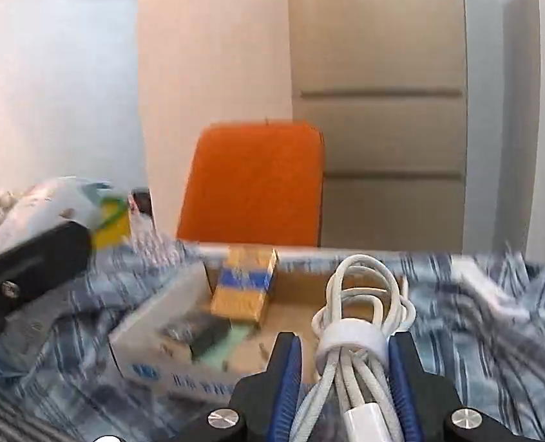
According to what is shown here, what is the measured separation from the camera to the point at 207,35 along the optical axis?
1.67 m

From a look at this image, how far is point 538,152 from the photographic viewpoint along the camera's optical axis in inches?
40.30

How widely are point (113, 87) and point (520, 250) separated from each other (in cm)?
323.4

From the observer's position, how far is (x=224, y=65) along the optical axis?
1688mm

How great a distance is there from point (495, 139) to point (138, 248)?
4.901 feet

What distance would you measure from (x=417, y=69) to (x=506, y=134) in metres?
0.64

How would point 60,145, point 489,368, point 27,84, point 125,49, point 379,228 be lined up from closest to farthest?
point 489,368, point 379,228, point 27,84, point 60,145, point 125,49

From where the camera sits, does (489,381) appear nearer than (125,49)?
Yes

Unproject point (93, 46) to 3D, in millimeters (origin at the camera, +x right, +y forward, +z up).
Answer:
(-1552, 2837, 1445)

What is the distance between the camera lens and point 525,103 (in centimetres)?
110.9

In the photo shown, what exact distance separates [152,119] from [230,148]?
120.8 cm

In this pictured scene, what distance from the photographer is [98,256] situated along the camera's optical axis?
536 millimetres

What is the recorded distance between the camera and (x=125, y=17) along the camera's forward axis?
3.07m

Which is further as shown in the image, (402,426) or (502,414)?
(502,414)

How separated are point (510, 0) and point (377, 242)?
3.578 feet

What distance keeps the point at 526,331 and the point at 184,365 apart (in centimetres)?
28.8

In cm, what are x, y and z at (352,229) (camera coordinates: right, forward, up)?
(24.7, 121.5, -2.6)

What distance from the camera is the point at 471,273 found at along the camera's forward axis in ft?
1.52

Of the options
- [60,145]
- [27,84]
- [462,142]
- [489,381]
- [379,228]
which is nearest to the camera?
[489,381]

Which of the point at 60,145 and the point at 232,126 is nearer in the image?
the point at 232,126

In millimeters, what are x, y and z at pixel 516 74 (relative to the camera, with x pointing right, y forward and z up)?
(868, 1177, 558)

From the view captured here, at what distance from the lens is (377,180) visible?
1142 millimetres

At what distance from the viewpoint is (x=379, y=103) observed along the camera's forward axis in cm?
107.2
